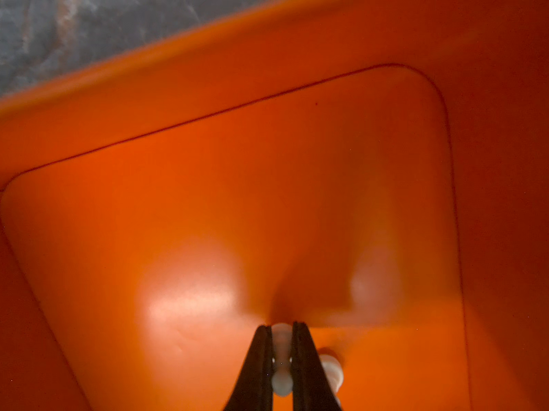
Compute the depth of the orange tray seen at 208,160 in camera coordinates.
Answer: 0.088 m.
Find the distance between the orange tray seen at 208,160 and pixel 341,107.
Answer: 0.052 m.
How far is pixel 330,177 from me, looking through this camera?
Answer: 0.086 m.
